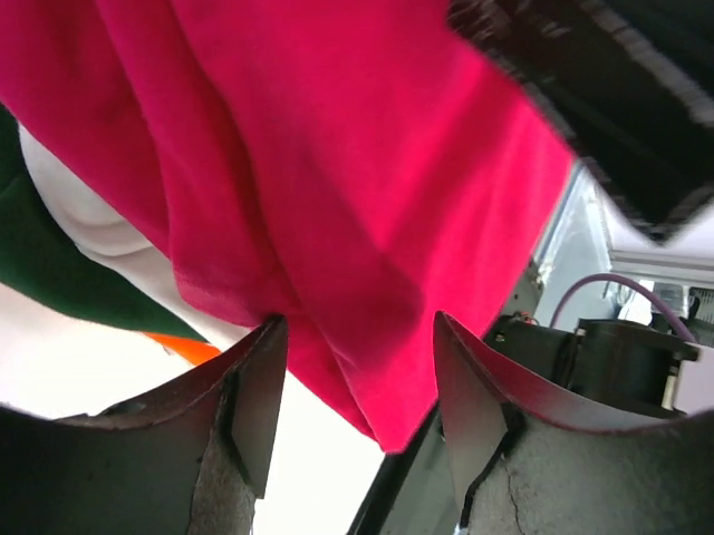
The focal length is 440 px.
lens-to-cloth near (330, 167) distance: 12 cm
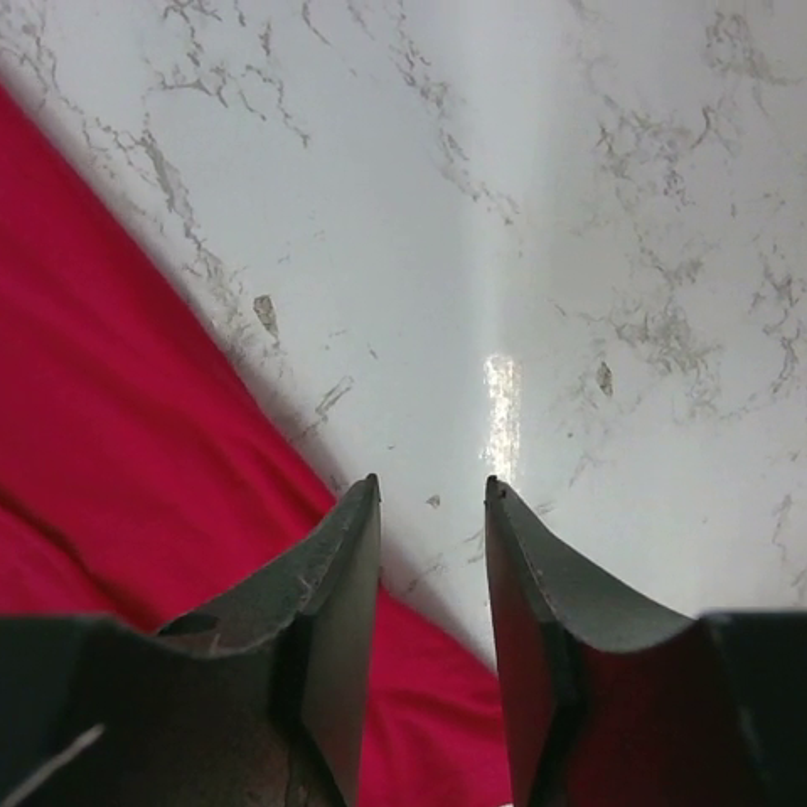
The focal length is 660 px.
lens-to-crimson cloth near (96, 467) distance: 25 cm
